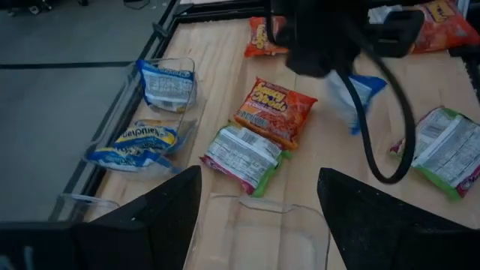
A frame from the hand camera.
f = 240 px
<question>How far does the hand have to reach forward to get level with the orange-red packet at (274, 111)? In centimeters, please. Spell it out.</question>
<answer>thirty-eight centimetres</answer>
<question>Tell me which way, left or right, the TCP should go for the orange-red packet at (274, 111).</question>
<answer>right</answer>
